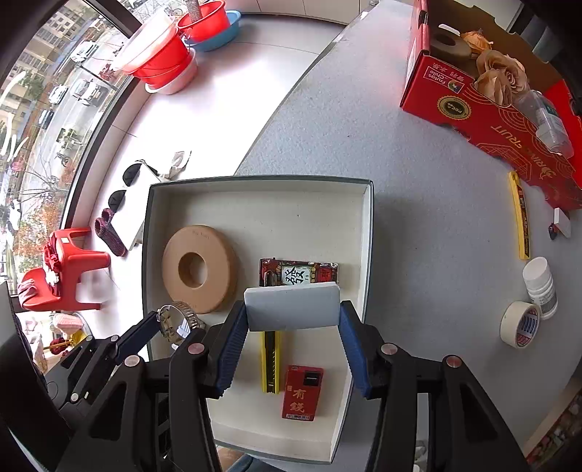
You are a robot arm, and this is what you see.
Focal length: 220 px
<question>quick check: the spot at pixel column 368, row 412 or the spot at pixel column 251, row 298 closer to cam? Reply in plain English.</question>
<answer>In this photo, of the spot at pixel column 368, row 412 and the spot at pixel column 251, row 298, the one closer to the camera is the spot at pixel column 251, row 298.</answer>
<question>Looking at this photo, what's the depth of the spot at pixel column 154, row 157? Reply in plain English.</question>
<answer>From the lens, the spot at pixel column 154, row 157 is about 85.4 cm away.</answer>
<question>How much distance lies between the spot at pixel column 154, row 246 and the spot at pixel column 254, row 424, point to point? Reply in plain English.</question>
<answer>As the crow flies, the spot at pixel column 154, row 246 to the spot at pixel column 254, row 424 is 22.9 cm.</answer>
